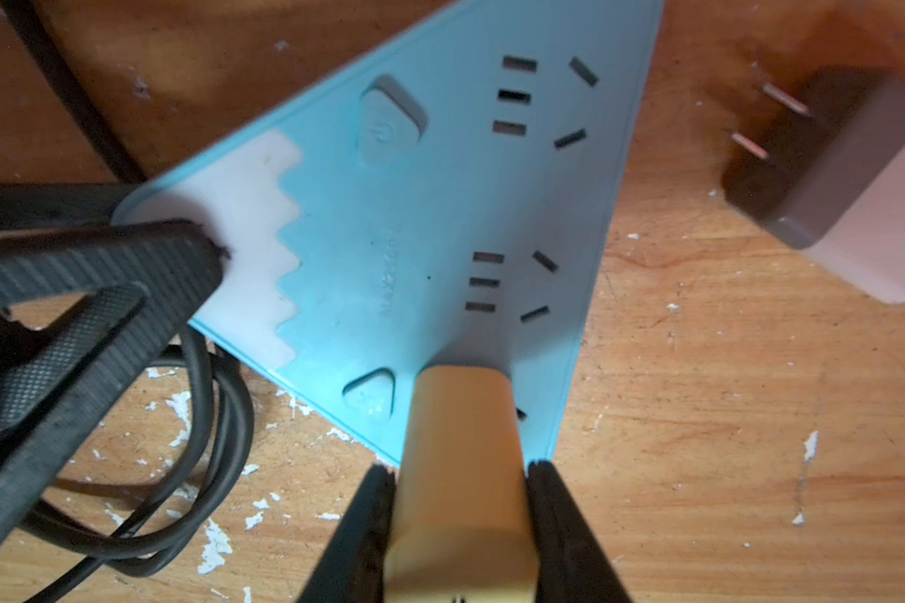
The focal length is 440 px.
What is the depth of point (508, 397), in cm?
10.5
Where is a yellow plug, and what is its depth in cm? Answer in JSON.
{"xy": [460, 419], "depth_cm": 9.4}
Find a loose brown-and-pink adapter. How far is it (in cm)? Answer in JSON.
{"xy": [864, 179], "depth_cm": 10.3}
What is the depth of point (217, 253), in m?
0.10
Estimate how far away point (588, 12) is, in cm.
8.8
